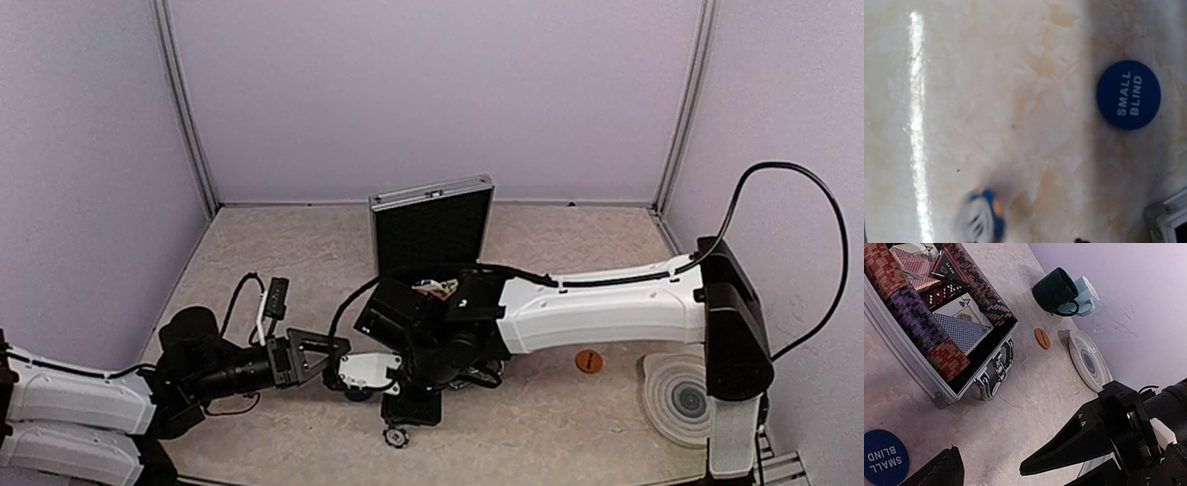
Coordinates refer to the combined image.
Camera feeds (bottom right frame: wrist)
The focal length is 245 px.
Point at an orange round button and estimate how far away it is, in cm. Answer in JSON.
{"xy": [1042, 338], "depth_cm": 51.1}
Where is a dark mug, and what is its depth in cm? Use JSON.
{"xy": [1053, 292], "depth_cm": 57.8}
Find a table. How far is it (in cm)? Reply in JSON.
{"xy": [1003, 428], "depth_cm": 28.9}
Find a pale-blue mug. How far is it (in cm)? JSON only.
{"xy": [1085, 295], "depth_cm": 62.1}
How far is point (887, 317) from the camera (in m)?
0.187
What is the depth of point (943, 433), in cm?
21.5
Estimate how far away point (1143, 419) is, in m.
0.152
